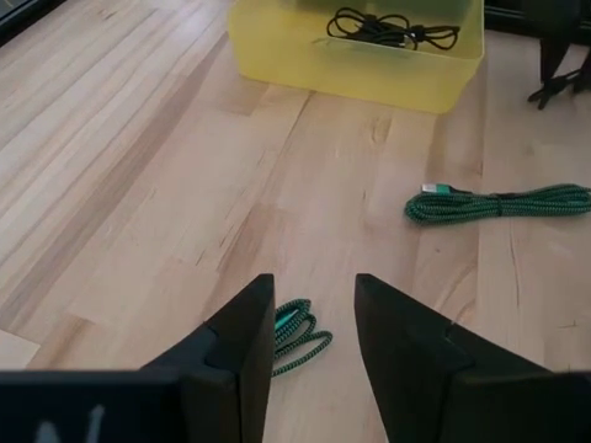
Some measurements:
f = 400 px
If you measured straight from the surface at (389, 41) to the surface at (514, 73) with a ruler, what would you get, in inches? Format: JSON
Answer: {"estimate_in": 6.1}
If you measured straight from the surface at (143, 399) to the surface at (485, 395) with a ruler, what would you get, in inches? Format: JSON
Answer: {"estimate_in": 1.6}
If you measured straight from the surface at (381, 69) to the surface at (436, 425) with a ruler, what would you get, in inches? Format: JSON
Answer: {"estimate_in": 15.3}
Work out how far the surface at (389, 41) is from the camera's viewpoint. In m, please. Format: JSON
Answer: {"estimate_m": 0.470}
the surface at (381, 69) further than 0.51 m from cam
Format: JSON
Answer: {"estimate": false}
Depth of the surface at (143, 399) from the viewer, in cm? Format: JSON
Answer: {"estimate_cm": 3.5}
